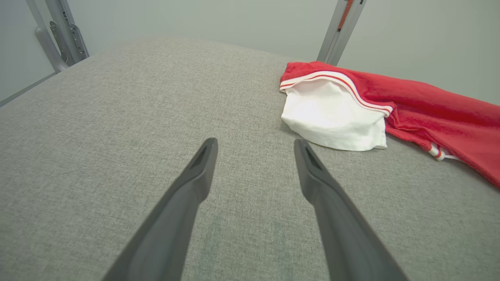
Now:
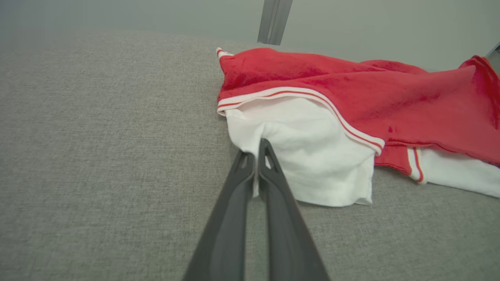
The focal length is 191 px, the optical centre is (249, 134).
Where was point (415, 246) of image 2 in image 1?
[426, 190]
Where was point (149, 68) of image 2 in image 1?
[250, 65]
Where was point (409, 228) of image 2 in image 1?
[423, 180]
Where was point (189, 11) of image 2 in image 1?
[264, 36]
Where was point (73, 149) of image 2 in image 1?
[216, 97]
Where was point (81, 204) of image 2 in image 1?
[224, 120]
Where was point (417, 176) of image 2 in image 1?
[435, 153]
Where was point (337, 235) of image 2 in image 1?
[369, 168]
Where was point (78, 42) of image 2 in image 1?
[204, 46]
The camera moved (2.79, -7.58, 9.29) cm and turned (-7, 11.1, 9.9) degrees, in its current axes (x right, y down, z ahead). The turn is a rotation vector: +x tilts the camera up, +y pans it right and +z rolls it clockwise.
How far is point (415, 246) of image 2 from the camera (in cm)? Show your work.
Same point in image 1: (426, 190)
Lens distortion: too large to triangulate
Depth ≈ 12.8 cm
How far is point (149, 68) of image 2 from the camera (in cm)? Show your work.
Same point in image 1: (250, 65)
Lens distortion: small
Corrected for the turn = (250, 65) rotated by (7, -11.1, -9.9) degrees = (197, 39)
Shift in x = 197 - 149 = 48 px
Pixels from centre = 197 - 249 = -52 px
Depth = (focal length · move right - pixels from centre · move ahead) / shift = (191 · 2.79 - (-52) · 9.29) / 48 = (532.89 - (-483.08)) / 48 = 1015.97 / 48 = 21.2 cm
